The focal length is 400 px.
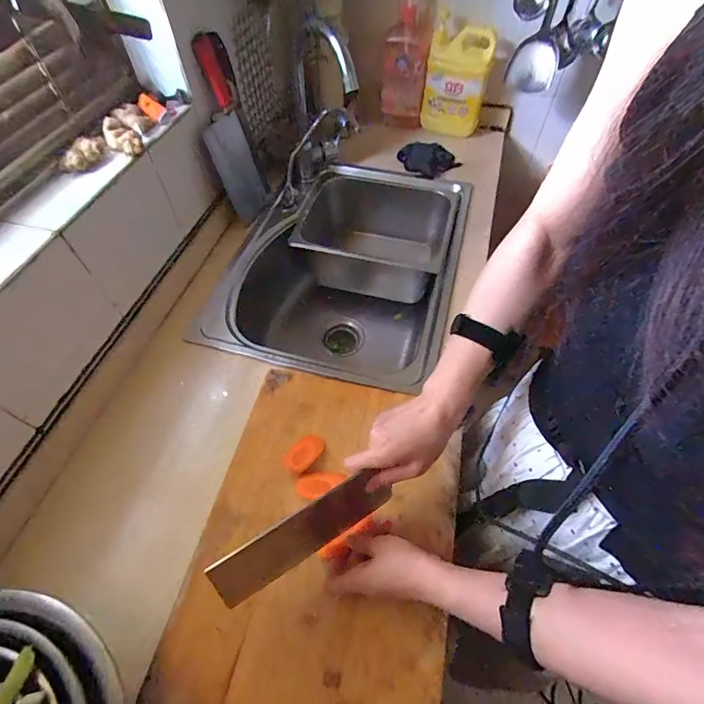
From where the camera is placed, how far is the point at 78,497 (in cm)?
55.0

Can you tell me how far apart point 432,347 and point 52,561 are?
1.994ft

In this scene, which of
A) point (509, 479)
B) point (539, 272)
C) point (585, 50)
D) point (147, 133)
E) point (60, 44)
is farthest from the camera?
point (585, 50)

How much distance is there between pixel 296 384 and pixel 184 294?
11.91 inches

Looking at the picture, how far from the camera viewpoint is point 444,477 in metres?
0.538

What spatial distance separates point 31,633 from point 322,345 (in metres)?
0.664

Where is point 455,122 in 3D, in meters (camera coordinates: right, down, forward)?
(0.258, -0.570, 0.994)

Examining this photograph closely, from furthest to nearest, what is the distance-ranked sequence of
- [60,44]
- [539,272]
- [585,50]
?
1. [585,50]
2. [60,44]
3. [539,272]

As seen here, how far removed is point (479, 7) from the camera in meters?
0.855

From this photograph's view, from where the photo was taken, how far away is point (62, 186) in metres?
0.556

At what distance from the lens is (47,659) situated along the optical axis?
37.3cm

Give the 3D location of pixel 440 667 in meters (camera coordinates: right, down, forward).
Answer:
(0.093, 0.335, 0.424)

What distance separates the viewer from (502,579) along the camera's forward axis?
340mm

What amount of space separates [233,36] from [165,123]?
0.854 feet

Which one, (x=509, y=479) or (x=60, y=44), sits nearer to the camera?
(x=509, y=479)

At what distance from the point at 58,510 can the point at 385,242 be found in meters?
0.833

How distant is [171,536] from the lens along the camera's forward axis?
51.6cm

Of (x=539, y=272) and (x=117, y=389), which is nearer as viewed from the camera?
(x=539, y=272)

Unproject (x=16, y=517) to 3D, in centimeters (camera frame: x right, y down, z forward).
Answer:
(-42.4, 20.8, 50.4)

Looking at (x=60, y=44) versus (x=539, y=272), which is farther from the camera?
(x=60, y=44)

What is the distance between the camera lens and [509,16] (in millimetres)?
852

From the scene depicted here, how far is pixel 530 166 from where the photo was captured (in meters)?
1.085

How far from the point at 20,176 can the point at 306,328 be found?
55.7cm
